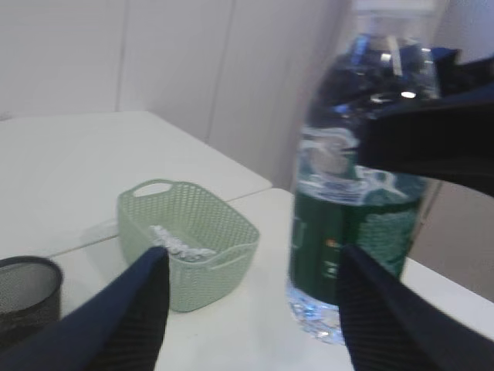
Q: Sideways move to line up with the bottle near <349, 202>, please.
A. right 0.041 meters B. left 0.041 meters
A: A
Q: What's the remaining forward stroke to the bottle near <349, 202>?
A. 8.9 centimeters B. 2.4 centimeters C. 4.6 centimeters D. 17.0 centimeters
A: C
